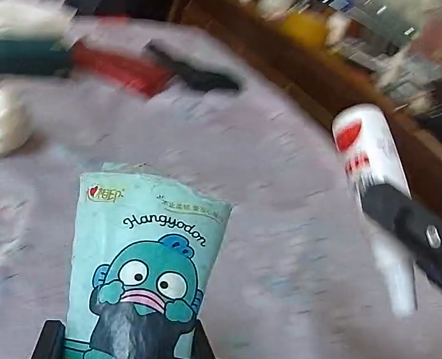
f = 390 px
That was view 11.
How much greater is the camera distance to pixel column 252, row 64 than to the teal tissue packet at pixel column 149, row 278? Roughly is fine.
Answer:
35 inches
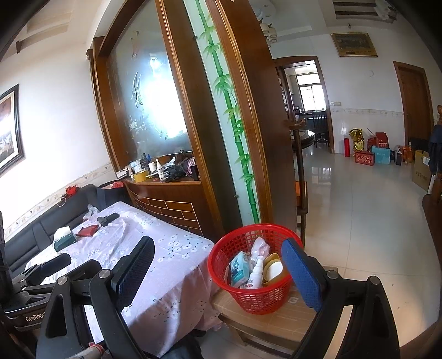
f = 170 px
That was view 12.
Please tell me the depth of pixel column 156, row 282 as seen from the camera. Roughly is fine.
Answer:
14 inches
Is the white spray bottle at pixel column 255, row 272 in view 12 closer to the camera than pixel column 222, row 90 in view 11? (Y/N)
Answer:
Y
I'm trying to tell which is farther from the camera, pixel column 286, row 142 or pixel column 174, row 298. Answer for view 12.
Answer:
pixel column 286, row 142
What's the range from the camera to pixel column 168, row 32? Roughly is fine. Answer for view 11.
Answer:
31 inches
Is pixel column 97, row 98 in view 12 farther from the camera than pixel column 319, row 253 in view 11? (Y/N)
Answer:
Y
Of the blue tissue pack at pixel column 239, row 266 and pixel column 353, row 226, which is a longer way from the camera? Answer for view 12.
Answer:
pixel column 353, row 226
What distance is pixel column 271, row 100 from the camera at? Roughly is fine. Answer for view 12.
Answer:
19 inches
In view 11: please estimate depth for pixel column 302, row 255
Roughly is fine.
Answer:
15 inches
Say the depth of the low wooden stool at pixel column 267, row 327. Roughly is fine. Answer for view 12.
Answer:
13 inches
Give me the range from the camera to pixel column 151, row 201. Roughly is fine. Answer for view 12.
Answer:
40 inches
